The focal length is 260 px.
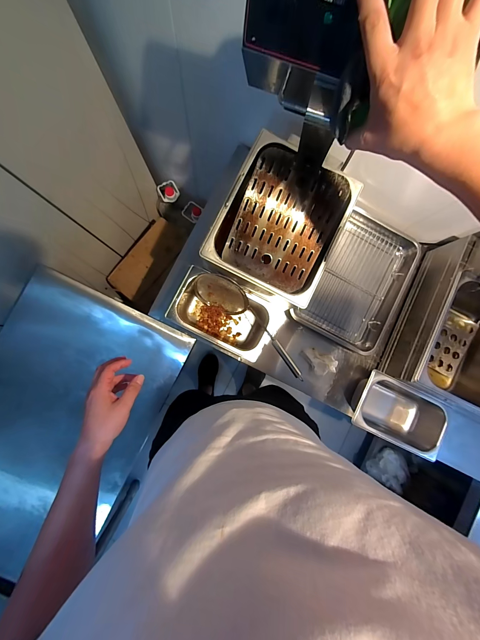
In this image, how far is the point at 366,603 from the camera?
15.0cm

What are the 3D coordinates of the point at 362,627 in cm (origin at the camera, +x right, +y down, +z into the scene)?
(6.7, 16.7, 13.9)

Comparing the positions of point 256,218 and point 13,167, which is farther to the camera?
point 13,167

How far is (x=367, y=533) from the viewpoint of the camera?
195 millimetres

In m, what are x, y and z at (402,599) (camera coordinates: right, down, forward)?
(0.098, 0.169, 0.155)

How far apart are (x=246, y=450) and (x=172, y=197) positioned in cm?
125.7

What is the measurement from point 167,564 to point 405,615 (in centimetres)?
16.3

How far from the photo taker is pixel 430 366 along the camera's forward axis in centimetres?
80.2

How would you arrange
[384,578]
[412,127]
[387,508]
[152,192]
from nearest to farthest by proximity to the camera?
[384,578] < [387,508] < [412,127] < [152,192]

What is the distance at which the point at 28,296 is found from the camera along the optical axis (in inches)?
28.84

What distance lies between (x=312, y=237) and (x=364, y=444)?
1474mm

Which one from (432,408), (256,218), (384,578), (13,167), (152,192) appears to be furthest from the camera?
(152,192)

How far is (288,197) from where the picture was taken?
0.556 metres

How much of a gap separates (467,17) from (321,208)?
0.322m

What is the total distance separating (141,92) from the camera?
872 millimetres

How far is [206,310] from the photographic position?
0.753 m

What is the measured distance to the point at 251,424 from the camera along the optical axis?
390mm

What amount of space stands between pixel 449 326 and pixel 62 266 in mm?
1307

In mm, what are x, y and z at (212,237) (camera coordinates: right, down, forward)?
(-59, -179, 555)

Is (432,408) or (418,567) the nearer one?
(418,567)

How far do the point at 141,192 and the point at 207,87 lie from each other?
0.612 m

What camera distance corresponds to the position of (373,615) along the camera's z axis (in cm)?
14.3

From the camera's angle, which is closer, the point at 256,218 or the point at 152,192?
the point at 256,218
